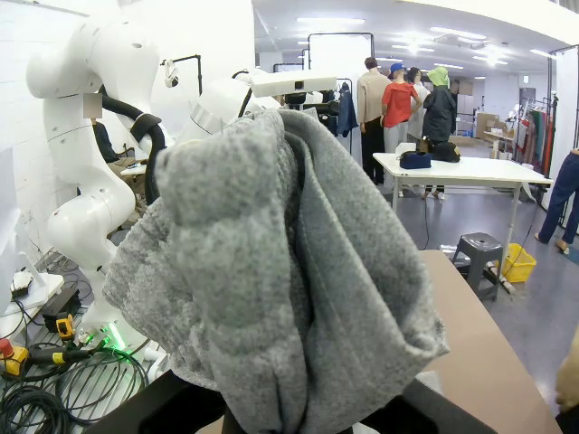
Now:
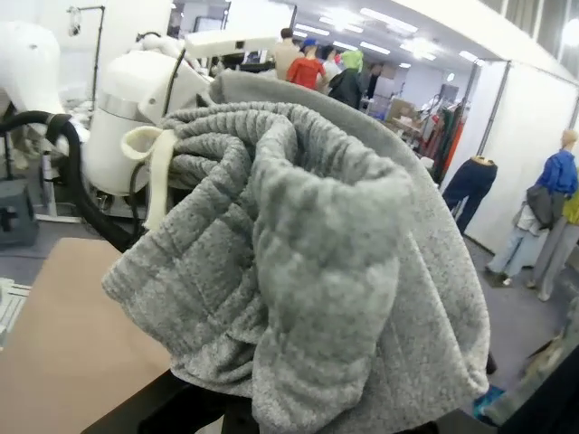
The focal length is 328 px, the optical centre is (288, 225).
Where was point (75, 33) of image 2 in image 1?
[174, 83]
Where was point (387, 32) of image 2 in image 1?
[459, 45]
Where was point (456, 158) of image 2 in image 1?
[555, 156]
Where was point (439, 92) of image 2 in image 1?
[518, 98]
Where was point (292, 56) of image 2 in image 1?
[383, 83]
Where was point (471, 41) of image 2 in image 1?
[539, 34]
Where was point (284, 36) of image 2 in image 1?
[369, 66]
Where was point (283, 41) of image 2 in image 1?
[369, 70]
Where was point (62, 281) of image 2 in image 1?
hidden
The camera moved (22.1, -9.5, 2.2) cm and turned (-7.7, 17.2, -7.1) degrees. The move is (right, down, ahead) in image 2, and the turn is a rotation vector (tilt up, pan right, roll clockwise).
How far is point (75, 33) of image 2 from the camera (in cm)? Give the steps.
In image 1: (174, 83)
Lens distortion: too large to triangulate
Depth ≈ 175.7 cm
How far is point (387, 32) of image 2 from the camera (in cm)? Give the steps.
In image 1: (459, 45)
Lens distortion: too large to triangulate
Depth ≈ 431.6 cm
